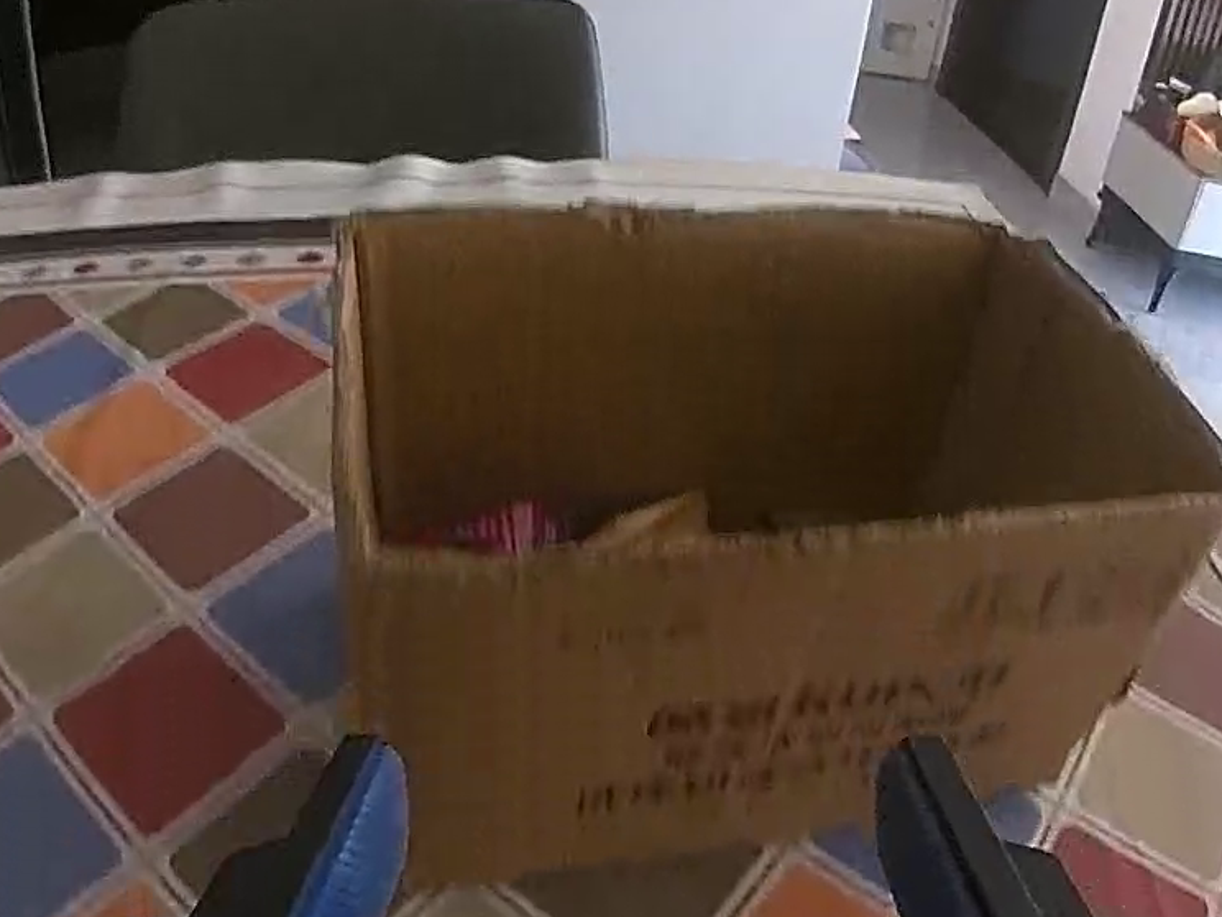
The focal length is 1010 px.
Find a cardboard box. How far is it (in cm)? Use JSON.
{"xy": [958, 488], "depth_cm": 39.0}
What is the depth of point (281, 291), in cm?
54.1
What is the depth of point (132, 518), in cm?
39.5
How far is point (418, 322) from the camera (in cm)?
31.4
